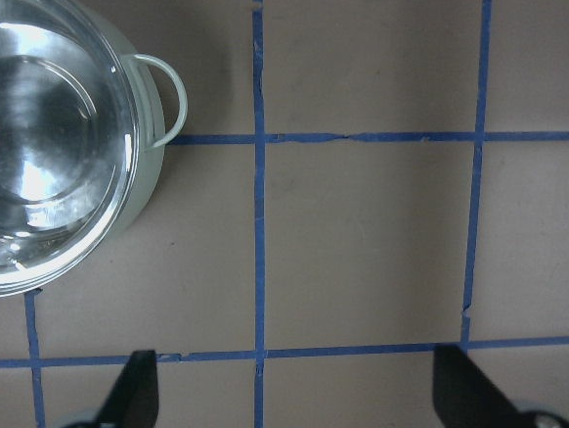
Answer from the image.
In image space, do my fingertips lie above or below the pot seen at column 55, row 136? Below.
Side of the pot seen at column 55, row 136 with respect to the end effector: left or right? Left.
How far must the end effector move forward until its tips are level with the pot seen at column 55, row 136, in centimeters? 26.8 cm.
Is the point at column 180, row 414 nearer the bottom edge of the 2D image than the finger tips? Yes.
